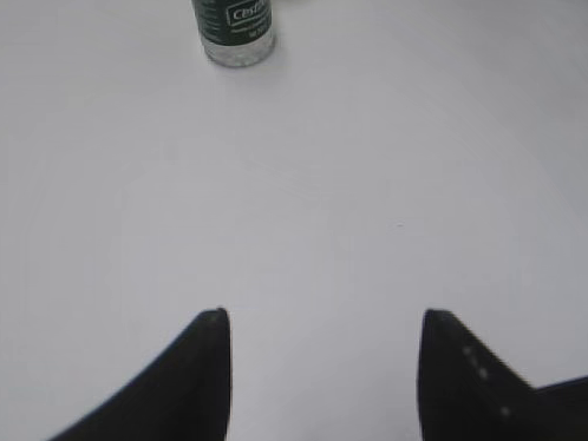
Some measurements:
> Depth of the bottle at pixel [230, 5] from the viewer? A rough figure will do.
41 centimetres.
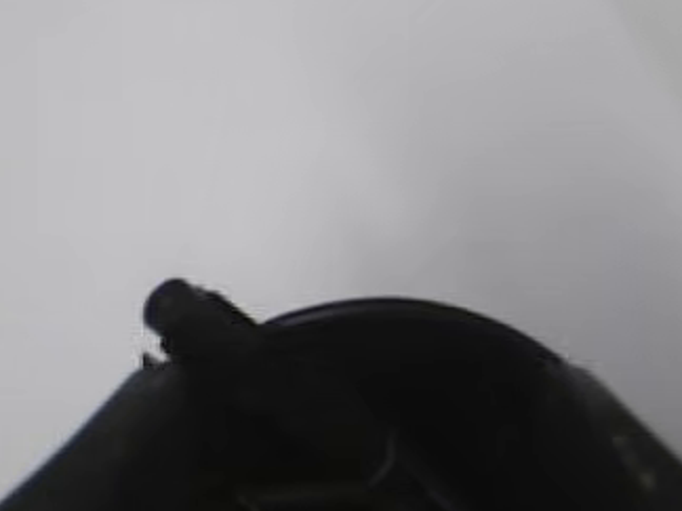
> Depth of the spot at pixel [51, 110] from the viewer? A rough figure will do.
27 centimetres.
